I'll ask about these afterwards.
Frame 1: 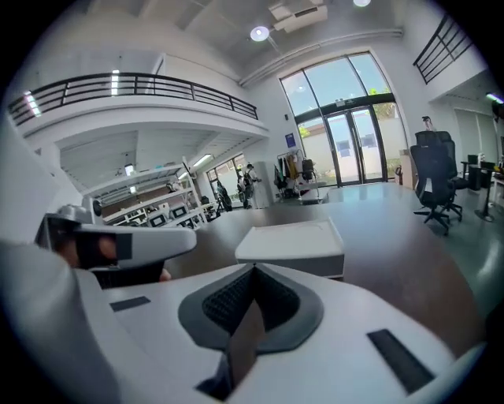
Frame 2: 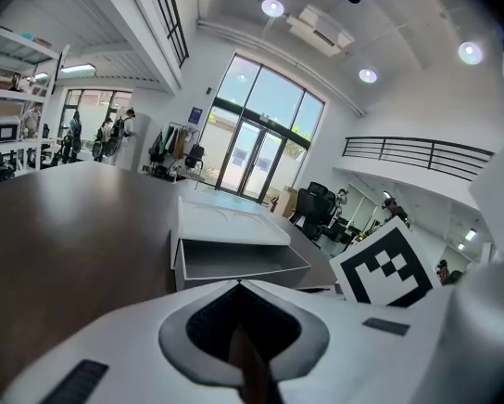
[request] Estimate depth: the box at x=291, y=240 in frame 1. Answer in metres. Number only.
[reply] 0.28
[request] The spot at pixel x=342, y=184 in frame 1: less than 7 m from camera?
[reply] Yep.
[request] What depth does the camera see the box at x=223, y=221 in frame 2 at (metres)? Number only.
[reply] 0.28
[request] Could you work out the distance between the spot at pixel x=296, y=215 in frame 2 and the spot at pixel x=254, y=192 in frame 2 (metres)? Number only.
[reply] 2.88
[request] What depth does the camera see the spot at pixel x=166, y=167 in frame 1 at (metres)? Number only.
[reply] 1.60
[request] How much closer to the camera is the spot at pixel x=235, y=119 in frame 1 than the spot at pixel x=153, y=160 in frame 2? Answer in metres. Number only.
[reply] 0.50
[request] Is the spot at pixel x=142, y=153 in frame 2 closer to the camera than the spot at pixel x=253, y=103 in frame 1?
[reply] Yep.
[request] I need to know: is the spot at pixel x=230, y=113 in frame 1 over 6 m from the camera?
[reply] Nope.
